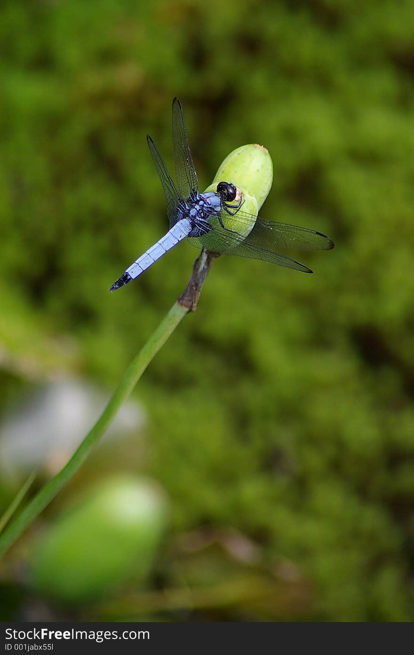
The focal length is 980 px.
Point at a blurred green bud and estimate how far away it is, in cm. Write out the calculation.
Position in the image: (101, 541)
Endpoints: (38, 591), (163, 493)
Span in the image = √((163 - 38)² + (591 - 493)²) = 159 px
Actual span ≈ 5.2 cm
Depth = focal length × actual span / span in the image = 980 × 5.2 / 159 = 32.1 cm
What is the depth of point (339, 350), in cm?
41.9
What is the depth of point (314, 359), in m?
0.416
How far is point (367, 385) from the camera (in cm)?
41.5
